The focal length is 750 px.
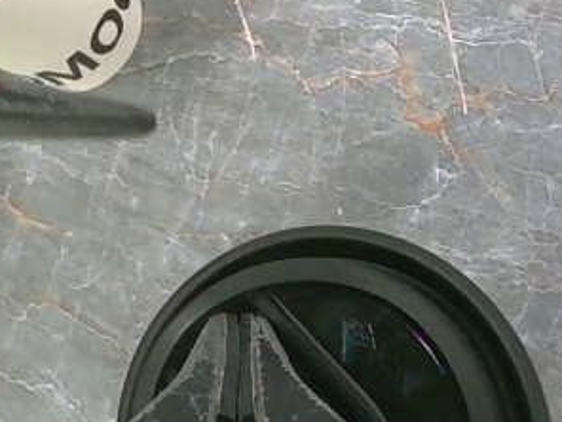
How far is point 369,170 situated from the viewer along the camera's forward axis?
280mm

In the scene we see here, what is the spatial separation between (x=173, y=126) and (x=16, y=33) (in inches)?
2.91

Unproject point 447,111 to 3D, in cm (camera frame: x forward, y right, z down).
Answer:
(27.4, 6.0, -3.6)

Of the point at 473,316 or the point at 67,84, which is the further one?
the point at 67,84

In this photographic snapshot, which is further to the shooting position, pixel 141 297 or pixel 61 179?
pixel 61 179

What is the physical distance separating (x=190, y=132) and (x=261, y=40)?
0.156ft

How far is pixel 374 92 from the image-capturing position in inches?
11.24

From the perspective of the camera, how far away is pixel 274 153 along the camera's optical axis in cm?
29.5

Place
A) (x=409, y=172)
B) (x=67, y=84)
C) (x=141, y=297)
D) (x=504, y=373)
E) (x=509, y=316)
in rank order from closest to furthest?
(x=504, y=373) → (x=509, y=316) → (x=409, y=172) → (x=141, y=297) → (x=67, y=84)

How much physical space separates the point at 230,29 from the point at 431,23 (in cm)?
8.4

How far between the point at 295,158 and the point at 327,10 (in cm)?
6.2

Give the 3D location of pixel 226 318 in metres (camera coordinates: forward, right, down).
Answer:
(0.147, -0.011, 0.021)

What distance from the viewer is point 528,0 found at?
0.273 m

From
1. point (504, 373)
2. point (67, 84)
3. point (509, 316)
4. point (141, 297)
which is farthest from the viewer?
point (67, 84)

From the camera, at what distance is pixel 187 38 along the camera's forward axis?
1.053 ft

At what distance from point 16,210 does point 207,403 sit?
26.2 cm

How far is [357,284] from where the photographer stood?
15.4 cm

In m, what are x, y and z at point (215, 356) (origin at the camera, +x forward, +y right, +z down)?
(0.119, -0.011, 0.023)

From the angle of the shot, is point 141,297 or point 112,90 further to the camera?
point 112,90

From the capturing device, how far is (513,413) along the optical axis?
6.03 inches

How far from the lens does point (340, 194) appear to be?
11.08 inches

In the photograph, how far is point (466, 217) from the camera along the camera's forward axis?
10.37 inches

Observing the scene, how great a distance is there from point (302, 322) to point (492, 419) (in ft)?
0.142
